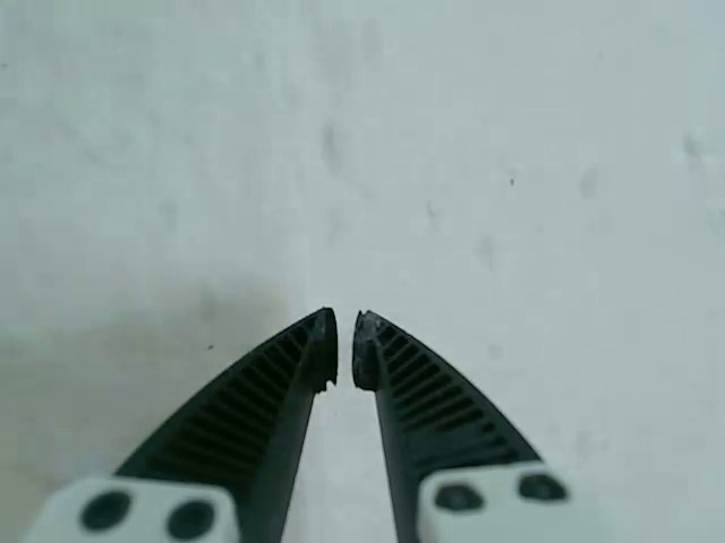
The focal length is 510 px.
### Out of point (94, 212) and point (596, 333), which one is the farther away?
point (596, 333)

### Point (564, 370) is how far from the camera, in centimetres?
approximately 18.3 cm

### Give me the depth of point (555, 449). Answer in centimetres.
approximately 17.8 cm

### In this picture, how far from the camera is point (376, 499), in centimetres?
approximately 15.3 cm

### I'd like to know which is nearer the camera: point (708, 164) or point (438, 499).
point (438, 499)

